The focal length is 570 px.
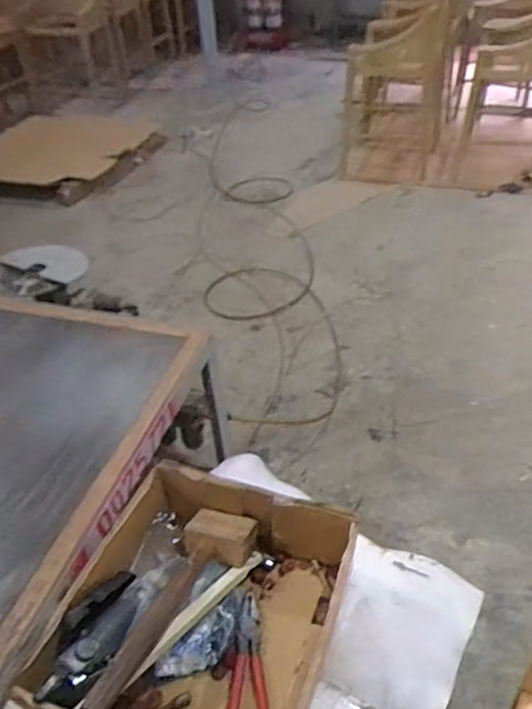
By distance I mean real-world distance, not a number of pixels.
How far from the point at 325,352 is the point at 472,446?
594 mm

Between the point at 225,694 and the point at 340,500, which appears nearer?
the point at 225,694

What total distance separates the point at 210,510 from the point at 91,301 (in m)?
0.774

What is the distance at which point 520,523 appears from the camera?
5.208 feet

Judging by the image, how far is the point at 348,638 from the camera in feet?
2.267

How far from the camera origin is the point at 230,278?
2556 millimetres

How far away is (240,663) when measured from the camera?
0.655 metres

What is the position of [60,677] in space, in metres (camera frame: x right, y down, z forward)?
(-0.206, 0.325, 0.567)

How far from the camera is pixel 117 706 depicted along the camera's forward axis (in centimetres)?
62.7

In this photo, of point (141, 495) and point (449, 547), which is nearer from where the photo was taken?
point (141, 495)

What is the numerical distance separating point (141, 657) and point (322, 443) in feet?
4.456

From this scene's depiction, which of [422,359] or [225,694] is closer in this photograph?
[225,694]

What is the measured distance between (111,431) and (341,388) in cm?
116.6

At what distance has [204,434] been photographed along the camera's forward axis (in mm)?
1570

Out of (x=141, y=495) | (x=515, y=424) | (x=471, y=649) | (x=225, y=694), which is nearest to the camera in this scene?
(x=225, y=694)

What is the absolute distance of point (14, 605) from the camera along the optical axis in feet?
2.448

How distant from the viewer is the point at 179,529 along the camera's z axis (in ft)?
2.446

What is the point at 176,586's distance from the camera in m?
0.651

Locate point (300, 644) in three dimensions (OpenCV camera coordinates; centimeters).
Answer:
(4.3, 35.9, 68.5)

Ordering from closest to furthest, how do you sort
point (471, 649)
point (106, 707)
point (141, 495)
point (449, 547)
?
point (106, 707), point (141, 495), point (471, 649), point (449, 547)

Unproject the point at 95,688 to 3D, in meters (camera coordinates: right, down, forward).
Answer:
(-0.161, 0.317, 0.532)

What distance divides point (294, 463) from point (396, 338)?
0.718 meters

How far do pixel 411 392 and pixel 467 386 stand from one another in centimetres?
20.5
